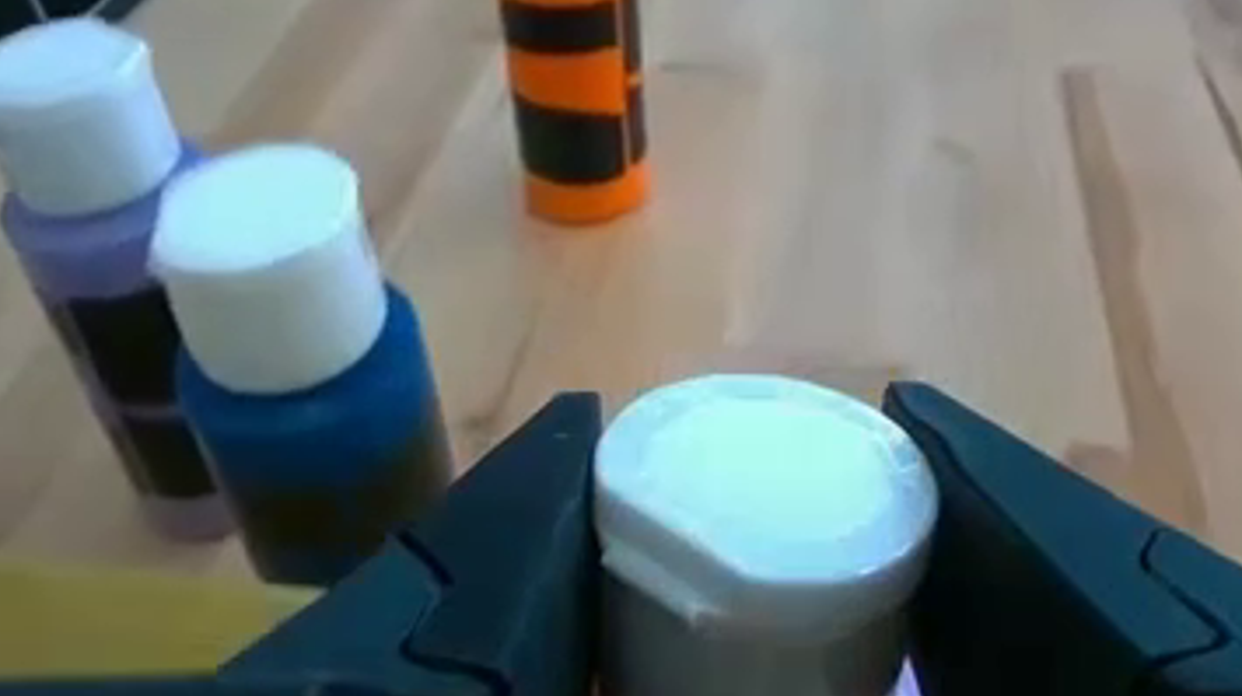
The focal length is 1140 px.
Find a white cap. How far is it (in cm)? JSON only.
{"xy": [264, 260], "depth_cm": 13.3}
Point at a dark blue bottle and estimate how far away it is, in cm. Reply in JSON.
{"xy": [302, 368], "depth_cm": 14.3}
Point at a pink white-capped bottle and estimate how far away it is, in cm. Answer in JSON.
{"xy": [760, 477], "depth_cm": 8.6}
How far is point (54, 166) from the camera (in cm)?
17.1
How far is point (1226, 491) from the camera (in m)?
0.222
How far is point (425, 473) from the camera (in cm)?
16.5
